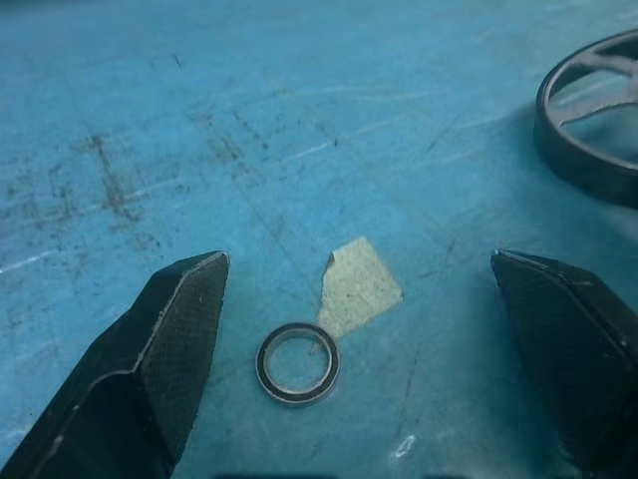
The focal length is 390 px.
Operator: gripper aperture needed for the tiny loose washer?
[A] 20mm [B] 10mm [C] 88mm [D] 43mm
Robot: A
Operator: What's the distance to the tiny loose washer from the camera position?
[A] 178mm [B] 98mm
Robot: B
